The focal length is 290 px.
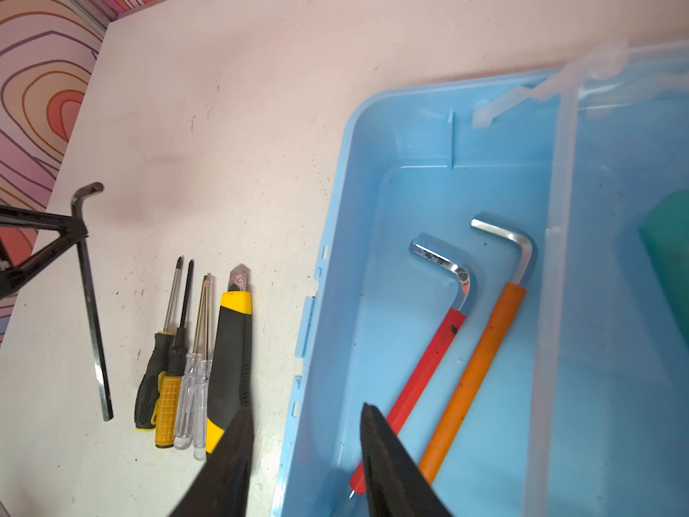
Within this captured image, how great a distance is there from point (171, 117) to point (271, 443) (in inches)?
14.92

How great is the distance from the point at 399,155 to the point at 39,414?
52.0 cm

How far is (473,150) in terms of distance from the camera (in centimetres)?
20.3

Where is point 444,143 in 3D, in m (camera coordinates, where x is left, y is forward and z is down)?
(-0.063, 0.200, -0.071)

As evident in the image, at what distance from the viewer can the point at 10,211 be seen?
181 millimetres

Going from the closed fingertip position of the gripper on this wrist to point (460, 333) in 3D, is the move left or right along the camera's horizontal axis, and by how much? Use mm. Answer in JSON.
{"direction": "right", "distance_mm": 88}

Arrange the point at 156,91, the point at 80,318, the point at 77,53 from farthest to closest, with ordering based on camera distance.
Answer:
the point at 77,53
the point at 156,91
the point at 80,318

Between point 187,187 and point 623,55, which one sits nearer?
point 623,55

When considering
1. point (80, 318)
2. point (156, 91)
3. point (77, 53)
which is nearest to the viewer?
point (80, 318)

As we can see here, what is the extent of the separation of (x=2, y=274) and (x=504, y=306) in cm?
33.5

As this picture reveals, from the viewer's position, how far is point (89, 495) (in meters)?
0.270

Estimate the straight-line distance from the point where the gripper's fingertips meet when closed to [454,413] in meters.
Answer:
0.129

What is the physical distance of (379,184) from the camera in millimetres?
232

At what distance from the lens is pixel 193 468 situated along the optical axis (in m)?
0.241

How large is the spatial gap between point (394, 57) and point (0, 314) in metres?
0.698

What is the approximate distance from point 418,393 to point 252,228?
0.627 ft

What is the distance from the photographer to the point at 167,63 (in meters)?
0.383

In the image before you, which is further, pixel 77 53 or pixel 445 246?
pixel 77 53

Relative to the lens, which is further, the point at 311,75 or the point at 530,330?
the point at 311,75

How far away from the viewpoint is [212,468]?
64mm

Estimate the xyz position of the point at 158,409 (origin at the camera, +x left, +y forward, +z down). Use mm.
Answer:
(168, 239, 127)

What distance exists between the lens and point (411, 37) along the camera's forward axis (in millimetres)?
261

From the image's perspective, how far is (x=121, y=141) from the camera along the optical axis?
1.256 ft

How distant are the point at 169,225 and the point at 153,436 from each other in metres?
0.208

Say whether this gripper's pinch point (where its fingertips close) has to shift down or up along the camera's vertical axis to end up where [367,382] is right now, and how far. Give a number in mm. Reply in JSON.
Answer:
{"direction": "down", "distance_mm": 32}

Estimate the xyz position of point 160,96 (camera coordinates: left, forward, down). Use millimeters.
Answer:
(259, 372, -214)

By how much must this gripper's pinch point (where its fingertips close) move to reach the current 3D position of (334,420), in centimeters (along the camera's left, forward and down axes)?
(-0.7, 10.4, 5.2)
